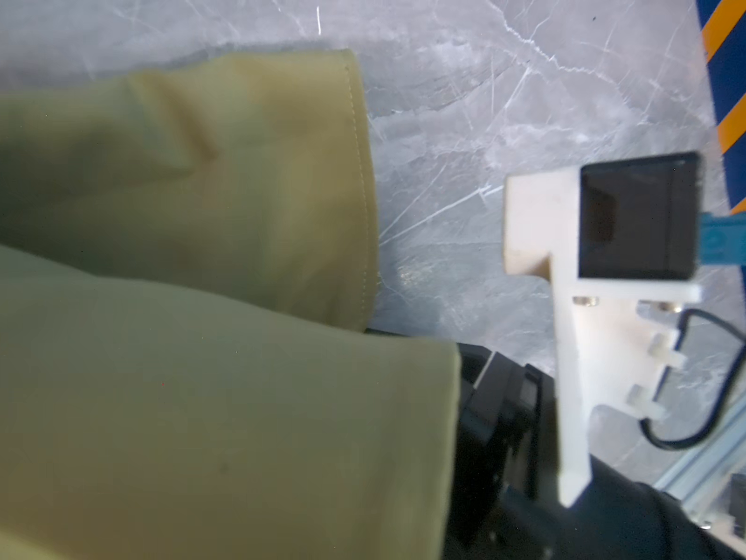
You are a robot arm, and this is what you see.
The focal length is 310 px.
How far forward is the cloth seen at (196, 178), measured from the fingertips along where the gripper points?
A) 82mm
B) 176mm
A
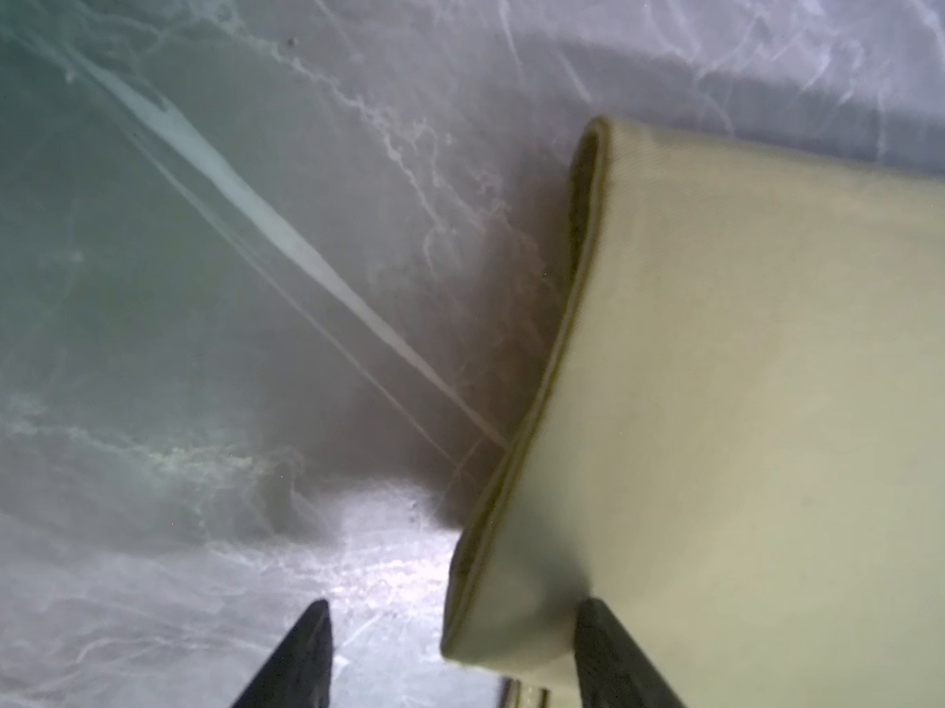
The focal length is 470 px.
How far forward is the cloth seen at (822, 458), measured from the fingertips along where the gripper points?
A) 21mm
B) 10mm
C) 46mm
A
